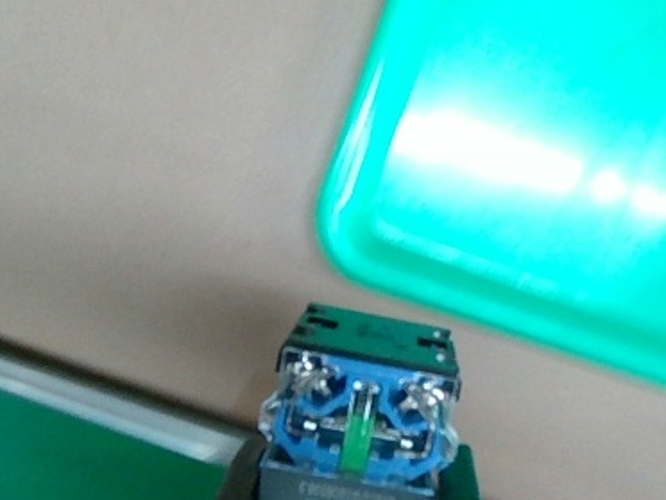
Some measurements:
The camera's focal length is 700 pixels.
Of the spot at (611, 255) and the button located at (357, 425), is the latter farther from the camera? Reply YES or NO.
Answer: NO
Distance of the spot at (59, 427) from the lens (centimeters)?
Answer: 24.0
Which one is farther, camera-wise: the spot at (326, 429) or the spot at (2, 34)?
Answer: spot at (2, 34)
